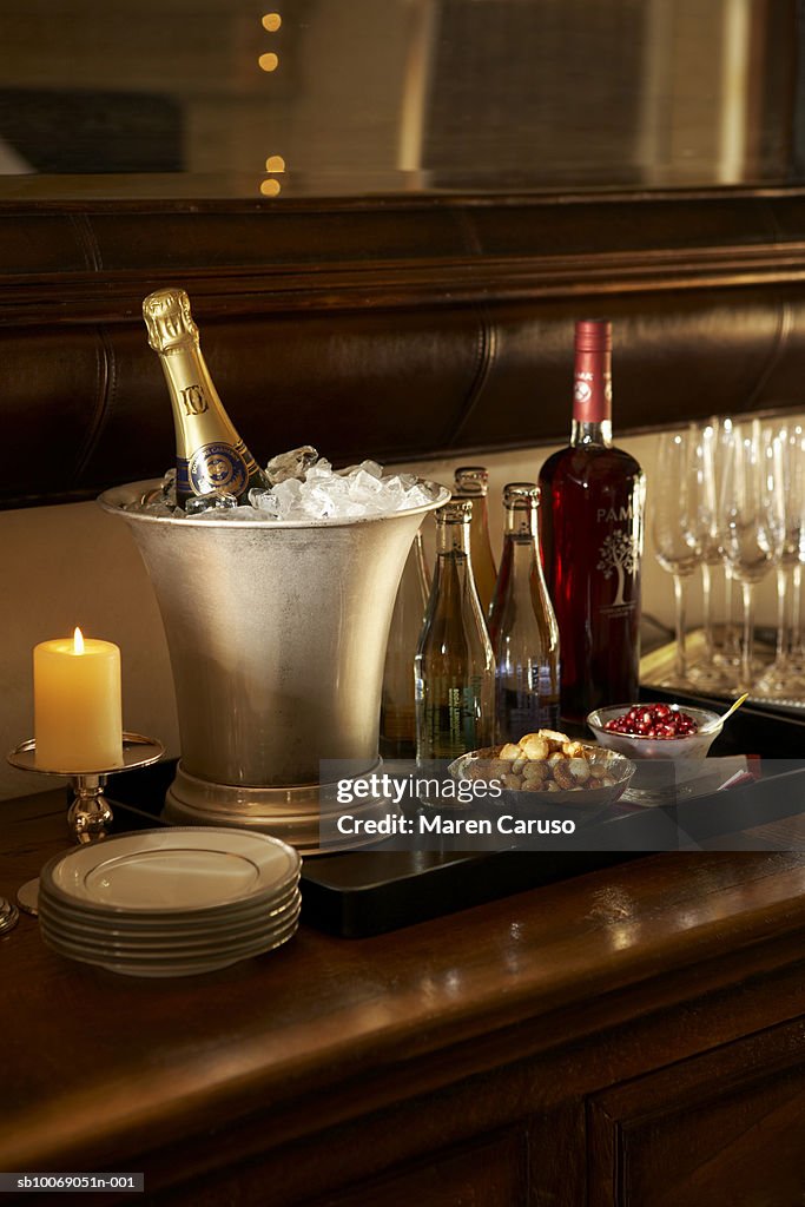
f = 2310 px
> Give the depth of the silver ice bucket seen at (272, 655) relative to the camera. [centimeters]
152.8 cm
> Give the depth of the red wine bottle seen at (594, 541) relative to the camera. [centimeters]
178.3 cm
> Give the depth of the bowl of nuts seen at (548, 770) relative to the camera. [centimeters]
156.5 cm
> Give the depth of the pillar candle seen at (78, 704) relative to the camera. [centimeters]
150.9 cm
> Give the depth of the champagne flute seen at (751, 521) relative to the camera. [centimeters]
204.4 cm
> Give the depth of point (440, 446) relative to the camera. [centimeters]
196.0 cm
